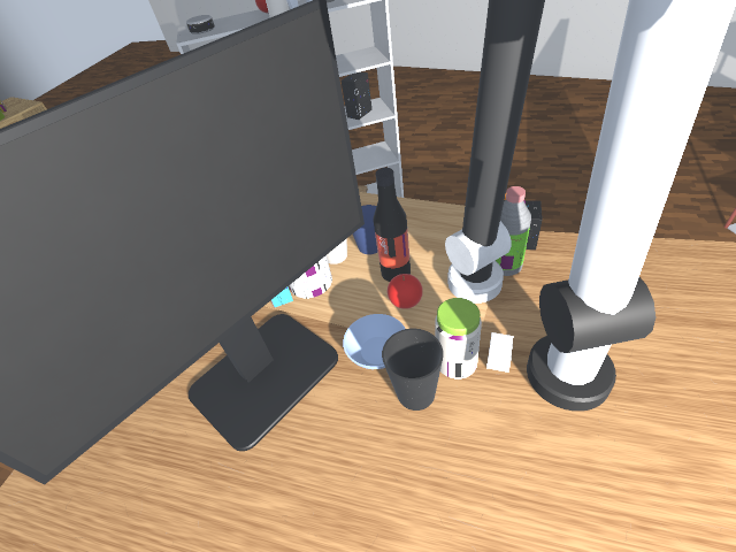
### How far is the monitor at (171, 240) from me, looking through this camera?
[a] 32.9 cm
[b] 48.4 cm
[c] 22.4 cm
b

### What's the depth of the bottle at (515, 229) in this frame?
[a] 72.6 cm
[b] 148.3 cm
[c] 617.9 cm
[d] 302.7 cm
a

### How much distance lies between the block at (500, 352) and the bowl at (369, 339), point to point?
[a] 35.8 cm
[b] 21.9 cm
b

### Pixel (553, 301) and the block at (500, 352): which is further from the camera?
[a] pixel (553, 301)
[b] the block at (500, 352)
b

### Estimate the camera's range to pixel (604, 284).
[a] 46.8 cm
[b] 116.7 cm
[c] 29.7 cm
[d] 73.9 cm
a

